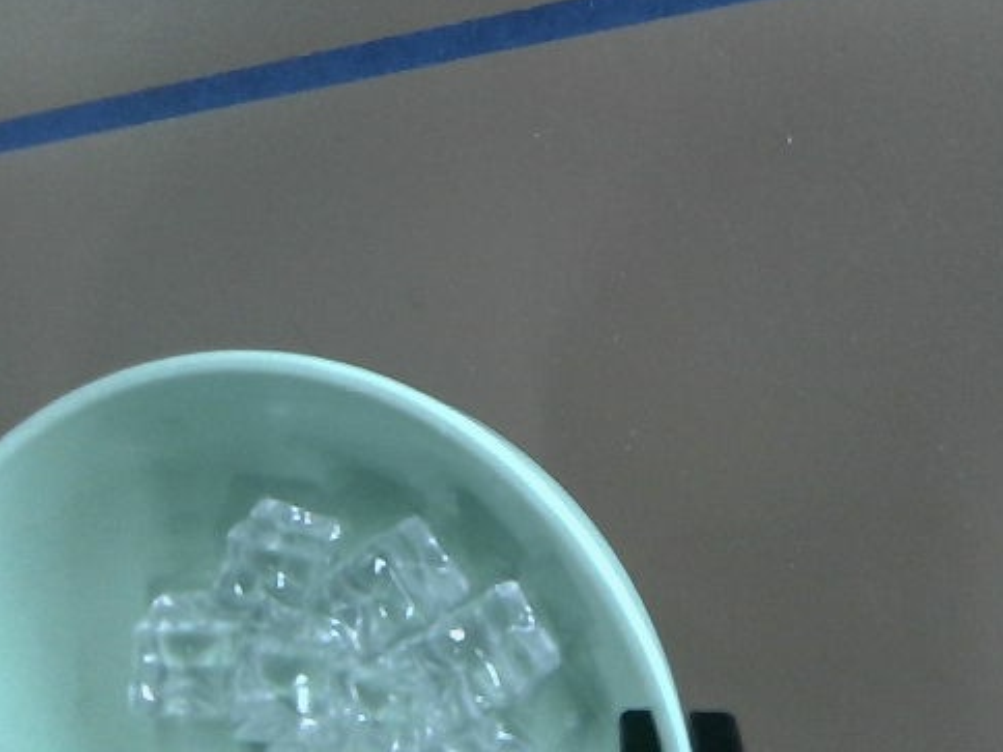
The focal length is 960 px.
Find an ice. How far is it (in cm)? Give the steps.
Position in the image: (284, 545)
Endpoints: (266, 605), (291, 504)
Size in the image = √((291 - 266)² + (605 - 504)²) = 104 px
True size ≈ 2.1 cm
Distance from the camera = focal length · true size / size in the image = 960 · 2.1 / 104 = 19.4 cm
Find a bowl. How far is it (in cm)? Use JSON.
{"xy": [100, 508], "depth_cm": 19.5}
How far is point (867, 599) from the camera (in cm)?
22.0
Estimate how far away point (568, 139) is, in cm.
24.6
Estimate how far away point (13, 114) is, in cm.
29.5
